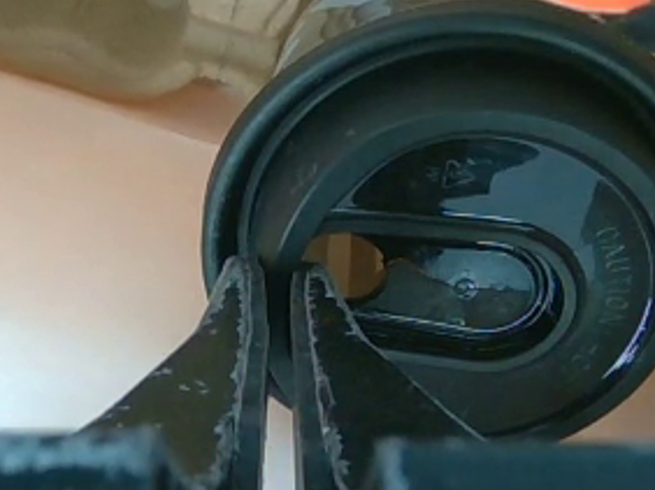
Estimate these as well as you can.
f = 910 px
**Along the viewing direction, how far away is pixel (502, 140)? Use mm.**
140 mm

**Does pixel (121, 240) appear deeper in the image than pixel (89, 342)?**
yes

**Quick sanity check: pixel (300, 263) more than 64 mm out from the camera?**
yes

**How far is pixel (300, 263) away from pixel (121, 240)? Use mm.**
109 mm

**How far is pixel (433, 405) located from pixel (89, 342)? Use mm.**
128 mm

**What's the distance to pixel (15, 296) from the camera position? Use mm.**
206 mm

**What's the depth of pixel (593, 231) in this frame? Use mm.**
146 mm

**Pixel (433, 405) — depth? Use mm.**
89 mm

